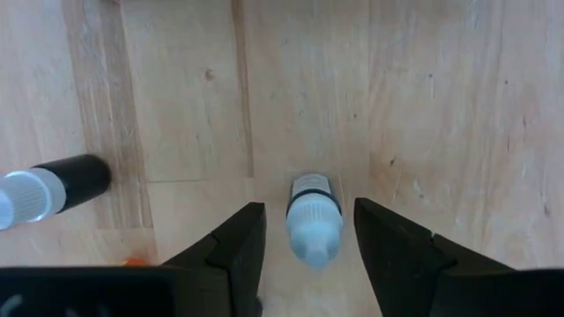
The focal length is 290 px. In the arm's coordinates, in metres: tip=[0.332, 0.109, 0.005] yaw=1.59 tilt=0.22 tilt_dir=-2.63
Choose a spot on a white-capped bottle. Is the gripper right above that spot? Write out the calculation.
White-capped bottle: at (313, 216)
Where the gripper would land: (310, 208)
Offset right in the image: about 0.001 m
Offset up in the image: about 0.006 m (as if seen from straight overhead; perspective puts the point's pixel below the landing spot)
Image right, in the arm's axes = (cos(yaw), sin(yaw)) = (cos(1.59), sin(1.59)) = (-0.019, 1.000)
Image up, in the arm's axes = (-sin(yaw), cos(yaw)) = (-1.000, -0.019)
Move = offset right * image right + offset up * image up = 0.001 * (-0.019, 1.000) + 0.006 * (-1.000, -0.019) = (-0.006, 0.001) m
New position = tip + move = (0.332, 0.109) + (-0.006, 0.001) = (0.326, 0.110) m
Length of the move = sqrt((-0.006)^2 + 0.001^2) = 0.006 m
Lined up (within 0.02 m)? 0.006 < 0.02, so yes
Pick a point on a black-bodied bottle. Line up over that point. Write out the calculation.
Black-bodied bottle: at (53, 190)
Where the gripper would land: (310, 208)
Offset right in the image: about -0.086 m
Offset up in the image: about 0.011 m
Image right, in the arm's axes = (cos(yaw), sin(yaw)) = (cos(1.59), sin(1.59)) = (-0.019, 1.000)
Image up, in the arm's axes = (-sin(yaw), cos(yaw)) = (-1.000, -0.019)
Move = offset right * image right + offset up * image up = -0.086 * (-0.019, 1.000) + 0.011 * (-1.000, -0.019) = (-0.009, -0.086) m
New position = tip + move = (0.332, 0.109) + (-0.009, -0.086) = (0.323, 0.023) m
Length of the move = sqrt((-0.009)^2 + (-0.086)^2) = 0.086 m
Lined up already (within 0.02 m)? 0.086 >= 0.02, so no
